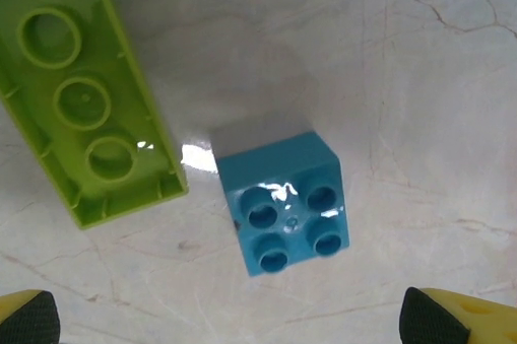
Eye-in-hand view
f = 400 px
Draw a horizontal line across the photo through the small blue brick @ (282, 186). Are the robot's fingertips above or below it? In the photo, the robot's fingertips are below the small blue brick @ (282, 186).
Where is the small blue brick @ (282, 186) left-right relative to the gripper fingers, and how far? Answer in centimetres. It comes to 1.4 centimetres to the right.
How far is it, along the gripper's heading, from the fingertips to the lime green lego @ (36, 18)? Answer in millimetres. 26 millimetres from the fingertips.
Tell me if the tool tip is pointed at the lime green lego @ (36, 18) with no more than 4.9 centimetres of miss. no
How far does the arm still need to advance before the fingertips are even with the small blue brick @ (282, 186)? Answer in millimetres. About 24 millimetres.
